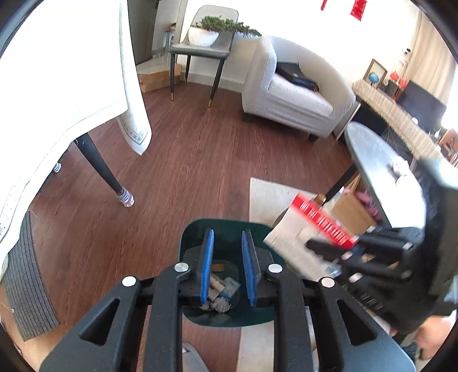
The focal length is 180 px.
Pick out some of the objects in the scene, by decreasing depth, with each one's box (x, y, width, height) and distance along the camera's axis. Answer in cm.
cardboard box: [138, 64, 44, 29]; 118.0 cm
black bag: [275, 62, 44, 30]; 101.7 cm
grey chair: [169, 5, 69, 102]; 93.4 cm
white armchair: [242, 36, 114, 101]; 92.4 cm
dark green trash bin: [179, 219, 106, 108]; 52.5 cm
cardboard box: [331, 174, 46, 61]; 33.2 cm

